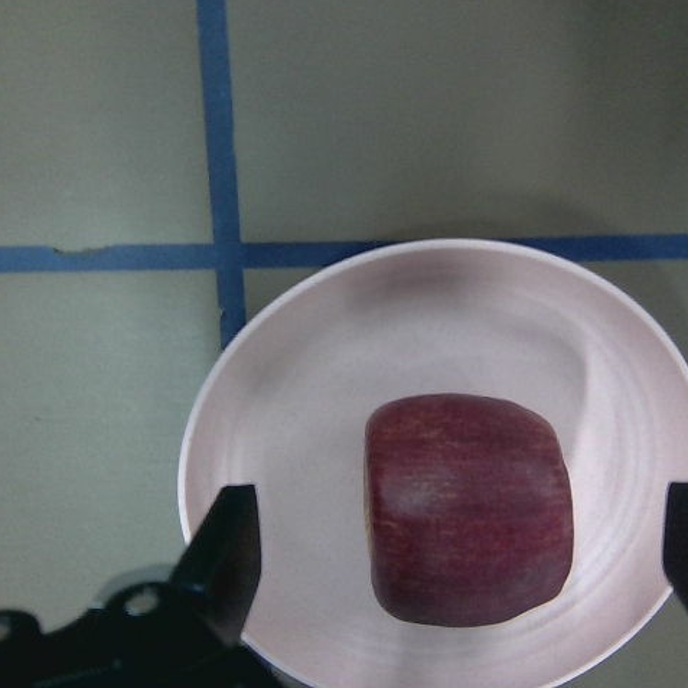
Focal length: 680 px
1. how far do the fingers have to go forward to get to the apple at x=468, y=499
3.5 centimetres ahead.
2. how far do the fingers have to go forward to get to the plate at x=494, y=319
10.0 centimetres ahead.
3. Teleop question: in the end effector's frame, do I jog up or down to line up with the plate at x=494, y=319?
It's up in the gripper's frame.
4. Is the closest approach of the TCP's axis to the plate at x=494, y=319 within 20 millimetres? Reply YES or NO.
NO.
